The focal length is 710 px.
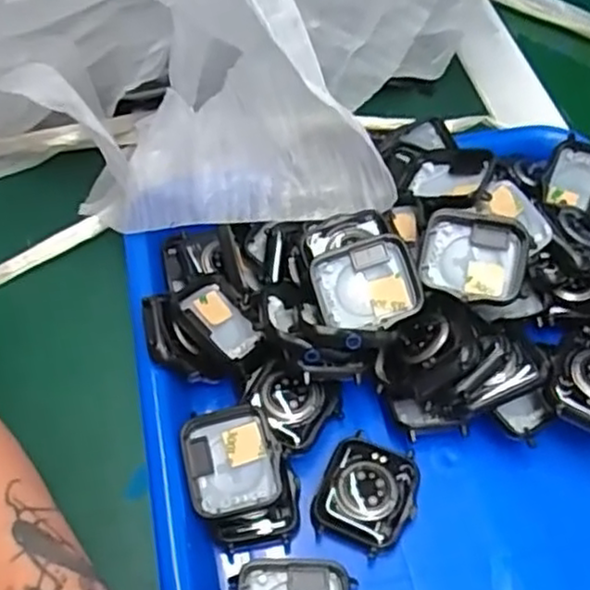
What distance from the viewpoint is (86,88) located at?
1.274ft

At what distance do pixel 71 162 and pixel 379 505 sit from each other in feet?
0.867

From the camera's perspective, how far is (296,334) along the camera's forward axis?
29.2 centimetres

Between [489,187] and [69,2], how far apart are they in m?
0.201

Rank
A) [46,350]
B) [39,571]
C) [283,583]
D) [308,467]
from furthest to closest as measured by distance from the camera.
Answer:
[46,350], [308,467], [283,583], [39,571]

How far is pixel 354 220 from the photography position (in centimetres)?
32.0

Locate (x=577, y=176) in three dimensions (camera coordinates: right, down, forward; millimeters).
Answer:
(139, -58, 361)

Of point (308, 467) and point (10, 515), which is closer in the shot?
point (10, 515)

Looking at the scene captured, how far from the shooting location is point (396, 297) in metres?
0.305

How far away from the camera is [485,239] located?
315mm

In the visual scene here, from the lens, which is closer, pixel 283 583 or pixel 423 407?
pixel 283 583

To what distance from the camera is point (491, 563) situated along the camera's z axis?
0.283m

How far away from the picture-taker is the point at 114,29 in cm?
38.1

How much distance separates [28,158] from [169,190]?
130mm

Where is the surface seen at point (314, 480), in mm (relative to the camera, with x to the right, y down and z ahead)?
(8, 80, 305)

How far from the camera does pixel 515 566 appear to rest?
0.927ft

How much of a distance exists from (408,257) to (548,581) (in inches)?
5.53

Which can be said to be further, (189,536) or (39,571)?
(189,536)

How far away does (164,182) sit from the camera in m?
0.336

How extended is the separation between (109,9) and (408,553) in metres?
0.303

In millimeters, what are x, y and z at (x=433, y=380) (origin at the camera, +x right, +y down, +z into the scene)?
(56, 35, 290)

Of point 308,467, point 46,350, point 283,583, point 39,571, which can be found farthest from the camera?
point 46,350

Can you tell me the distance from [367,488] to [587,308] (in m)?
0.137
